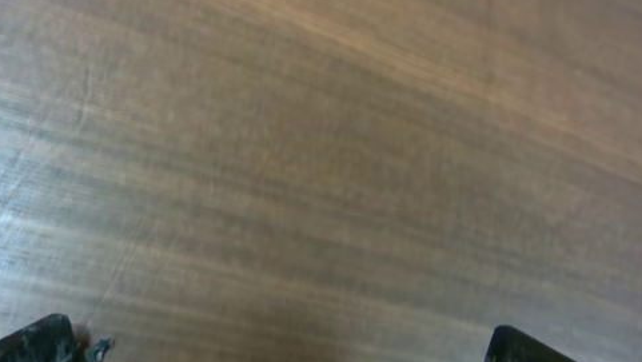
Report the depth value at point (549, 158). Use mm. Roughly is fine. Answer: about 184 mm
Estimate depth: point (589, 66). Use mm. Roughly is fine. Answer: about 221 mm
Estimate the camera's range to point (617, 181). Use mm. Roughly is fine. Answer: about 194 mm
